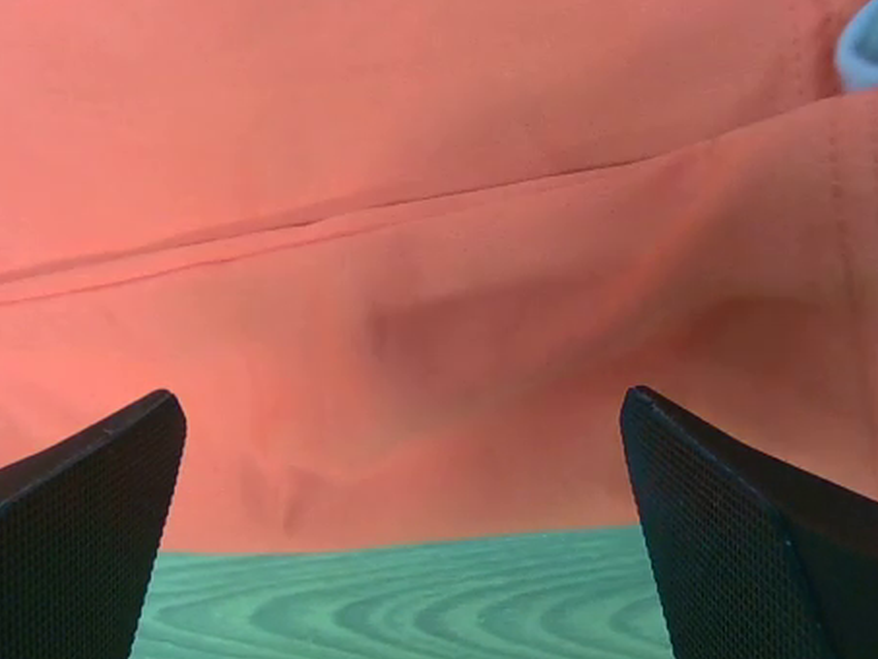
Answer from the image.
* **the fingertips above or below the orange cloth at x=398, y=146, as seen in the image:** below
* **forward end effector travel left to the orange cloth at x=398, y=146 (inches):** 3
